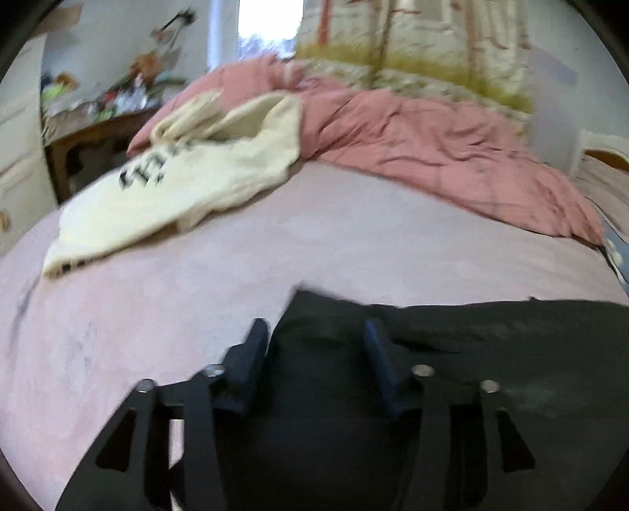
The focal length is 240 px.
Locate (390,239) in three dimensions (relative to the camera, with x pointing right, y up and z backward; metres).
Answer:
(0.093, 0.029, -0.283)

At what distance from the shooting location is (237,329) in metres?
0.168

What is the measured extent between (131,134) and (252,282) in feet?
4.256

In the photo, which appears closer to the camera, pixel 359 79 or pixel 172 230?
pixel 172 230

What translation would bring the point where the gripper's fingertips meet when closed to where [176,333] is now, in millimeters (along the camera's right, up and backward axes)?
(-104, -20, -27)

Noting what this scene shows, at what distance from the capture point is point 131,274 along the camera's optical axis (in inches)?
7.95

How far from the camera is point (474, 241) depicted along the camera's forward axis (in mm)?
295

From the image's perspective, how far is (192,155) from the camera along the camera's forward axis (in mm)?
316

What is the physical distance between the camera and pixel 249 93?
413 millimetres

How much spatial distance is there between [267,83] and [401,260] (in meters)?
0.474

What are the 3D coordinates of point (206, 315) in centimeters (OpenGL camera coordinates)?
(-8.4, -4.2, -17.5)

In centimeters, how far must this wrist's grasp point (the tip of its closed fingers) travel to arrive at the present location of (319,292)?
7.3

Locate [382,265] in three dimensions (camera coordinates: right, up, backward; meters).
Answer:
(0.071, -0.003, -0.241)

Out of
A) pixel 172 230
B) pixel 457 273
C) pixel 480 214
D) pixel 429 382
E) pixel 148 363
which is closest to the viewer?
pixel 429 382

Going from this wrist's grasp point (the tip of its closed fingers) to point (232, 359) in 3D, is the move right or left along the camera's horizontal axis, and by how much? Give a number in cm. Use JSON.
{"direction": "left", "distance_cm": 3.2}

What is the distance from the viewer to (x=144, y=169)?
0.943 feet

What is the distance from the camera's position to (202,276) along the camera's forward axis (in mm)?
210

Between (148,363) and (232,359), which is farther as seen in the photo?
(148,363)

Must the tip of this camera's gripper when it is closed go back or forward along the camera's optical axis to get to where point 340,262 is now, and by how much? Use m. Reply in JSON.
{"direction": "forward", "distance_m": 0.111}

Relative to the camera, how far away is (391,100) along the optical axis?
0.482 metres

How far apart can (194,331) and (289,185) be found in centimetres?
30.9

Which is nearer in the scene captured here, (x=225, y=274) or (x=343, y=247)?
(x=225, y=274)

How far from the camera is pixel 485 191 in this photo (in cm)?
35.7

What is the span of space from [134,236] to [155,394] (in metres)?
0.247

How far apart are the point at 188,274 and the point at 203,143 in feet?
0.869

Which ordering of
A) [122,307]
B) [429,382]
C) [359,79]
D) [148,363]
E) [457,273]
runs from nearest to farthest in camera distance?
[429,382]
[148,363]
[122,307]
[457,273]
[359,79]

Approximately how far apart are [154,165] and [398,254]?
37.0 centimetres
